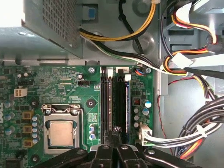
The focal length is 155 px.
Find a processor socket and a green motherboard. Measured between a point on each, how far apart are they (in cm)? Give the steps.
Processor socket: pixel (61, 130), depth ≈ 19.6 cm
Green motherboard: pixel (14, 79), depth ≈ 20.2 cm
Gap in the image plane ≈ 9.2 cm
Depth gap = 20.2 - 19.6 = 0.6 cm
Total distance = √(gap in the image plane² + depth gap²) = √(9.2² + 0.6²) = 9.2 cm
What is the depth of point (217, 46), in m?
0.121
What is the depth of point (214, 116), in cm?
14.1
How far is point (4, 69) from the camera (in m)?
0.202
